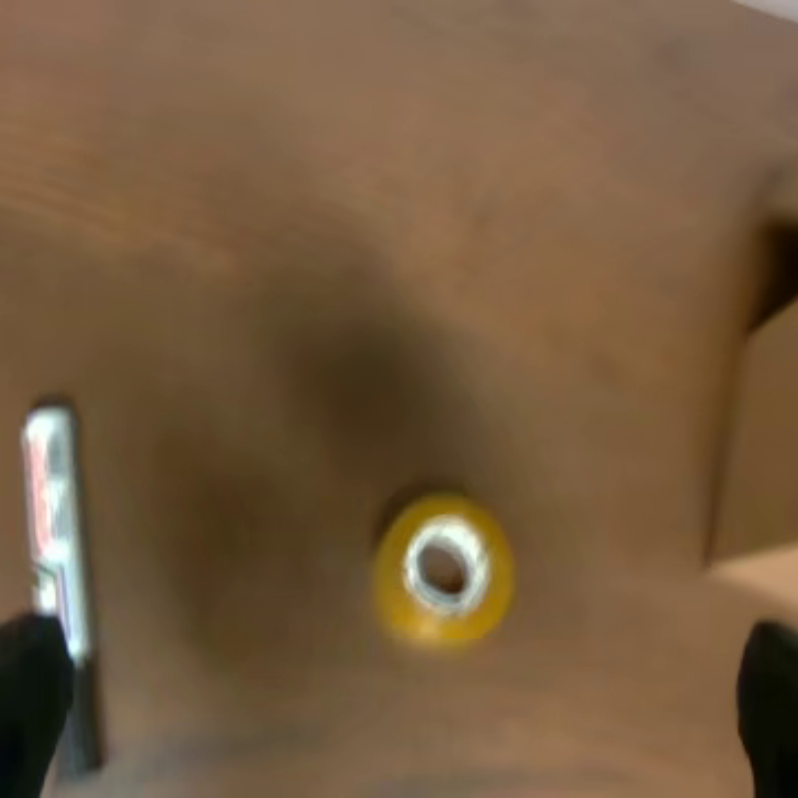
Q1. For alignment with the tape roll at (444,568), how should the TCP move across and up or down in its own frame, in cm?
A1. Right by 1.9 centimetres and down by 11.9 centimetres

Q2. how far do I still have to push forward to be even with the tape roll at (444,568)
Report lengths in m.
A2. Approx. 0.163 metres

